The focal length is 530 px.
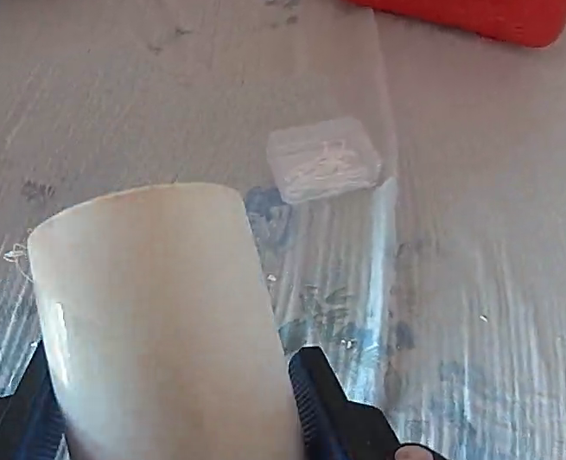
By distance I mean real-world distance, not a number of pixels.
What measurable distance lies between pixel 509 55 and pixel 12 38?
595mm

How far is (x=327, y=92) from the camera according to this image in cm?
51.0

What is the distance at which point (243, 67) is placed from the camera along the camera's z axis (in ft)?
1.728

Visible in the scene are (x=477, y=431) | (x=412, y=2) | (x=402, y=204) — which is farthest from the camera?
(x=412, y=2)

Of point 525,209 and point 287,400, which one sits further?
point 525,209

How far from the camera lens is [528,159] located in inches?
18.99

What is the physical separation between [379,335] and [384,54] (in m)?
0.315

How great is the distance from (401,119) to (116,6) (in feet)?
1.196

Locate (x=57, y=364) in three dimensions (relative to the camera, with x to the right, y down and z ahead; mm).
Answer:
(-41, 26, 90)

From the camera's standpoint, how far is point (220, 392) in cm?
8.7

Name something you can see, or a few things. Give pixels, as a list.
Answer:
- white film roll (178, 413)

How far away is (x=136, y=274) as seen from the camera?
0.088 metres

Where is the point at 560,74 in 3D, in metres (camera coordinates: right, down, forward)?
(0.343, -0.179, 0.560)

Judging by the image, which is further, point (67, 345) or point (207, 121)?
point (207, 121)

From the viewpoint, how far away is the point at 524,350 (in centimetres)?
37.8

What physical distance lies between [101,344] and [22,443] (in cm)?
2.3

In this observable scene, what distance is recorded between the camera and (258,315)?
99mm

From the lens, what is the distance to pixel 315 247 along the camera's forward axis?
416mm
